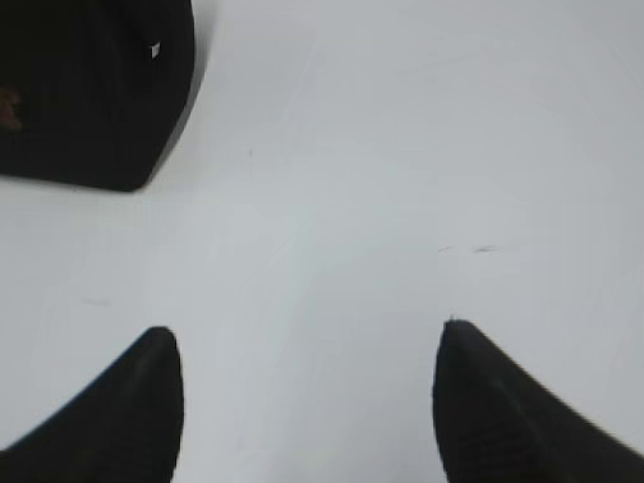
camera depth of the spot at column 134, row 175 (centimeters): 41
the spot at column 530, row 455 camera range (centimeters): 8
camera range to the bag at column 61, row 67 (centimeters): 36
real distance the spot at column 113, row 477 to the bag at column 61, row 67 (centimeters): 33
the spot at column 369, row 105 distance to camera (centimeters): 47
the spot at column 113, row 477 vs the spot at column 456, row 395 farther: spot at column 456, row 395
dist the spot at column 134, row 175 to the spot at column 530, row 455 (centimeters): 37
